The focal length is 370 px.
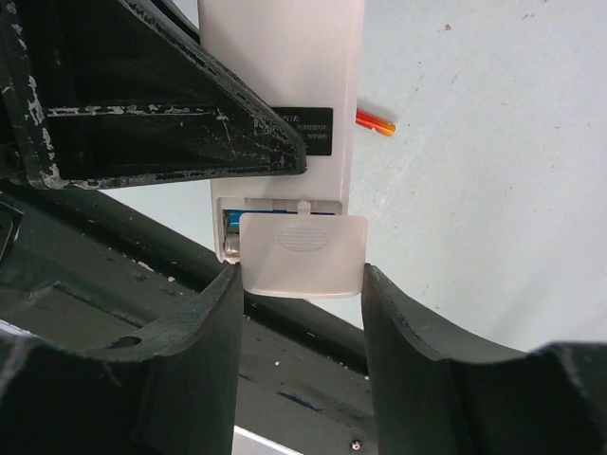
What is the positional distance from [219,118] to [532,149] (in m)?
0.275

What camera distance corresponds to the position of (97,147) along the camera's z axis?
0.124 meters

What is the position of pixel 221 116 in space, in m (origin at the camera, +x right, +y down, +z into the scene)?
(-0.028, -0.038, 0.122)

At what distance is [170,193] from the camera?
1.014 ft

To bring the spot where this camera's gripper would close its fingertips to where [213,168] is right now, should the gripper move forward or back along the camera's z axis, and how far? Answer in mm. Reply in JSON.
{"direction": "back", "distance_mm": 22}

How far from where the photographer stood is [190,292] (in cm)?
33.6

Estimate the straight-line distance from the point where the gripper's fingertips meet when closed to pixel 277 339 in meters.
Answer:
0.223

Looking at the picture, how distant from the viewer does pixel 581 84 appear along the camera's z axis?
280mm

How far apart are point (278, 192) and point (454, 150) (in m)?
0.210

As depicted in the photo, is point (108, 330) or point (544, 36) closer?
point (544, 36)

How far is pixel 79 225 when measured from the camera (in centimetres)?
31.8

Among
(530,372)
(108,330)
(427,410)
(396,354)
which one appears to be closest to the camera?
(530,372)

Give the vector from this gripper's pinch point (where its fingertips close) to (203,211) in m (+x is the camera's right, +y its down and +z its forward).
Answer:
(-0.087, -0.032, 0.165)

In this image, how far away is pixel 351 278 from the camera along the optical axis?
0.462 ft

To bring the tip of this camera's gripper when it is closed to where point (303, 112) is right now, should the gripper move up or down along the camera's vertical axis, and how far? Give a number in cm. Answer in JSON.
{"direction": "up", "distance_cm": 5.7}

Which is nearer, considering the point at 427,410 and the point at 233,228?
the point at 427,410

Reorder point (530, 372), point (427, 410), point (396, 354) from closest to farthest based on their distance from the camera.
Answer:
point (530, 372) → point (427, 410) → point (396, 354)

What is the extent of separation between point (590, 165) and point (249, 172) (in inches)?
12.06

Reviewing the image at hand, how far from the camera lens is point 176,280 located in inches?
13.12

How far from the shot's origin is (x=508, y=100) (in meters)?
0.285

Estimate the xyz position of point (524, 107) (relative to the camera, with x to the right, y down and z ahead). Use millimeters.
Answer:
(170, -96, 286)

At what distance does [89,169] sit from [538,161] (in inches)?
12.49

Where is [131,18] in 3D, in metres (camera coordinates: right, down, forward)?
(-0.052, -0.063, 0.109)

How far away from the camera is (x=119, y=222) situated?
0.321 m

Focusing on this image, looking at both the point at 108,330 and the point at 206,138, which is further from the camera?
the point at 108,330

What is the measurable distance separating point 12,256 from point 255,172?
308mm

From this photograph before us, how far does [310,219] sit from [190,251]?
0.721 ft
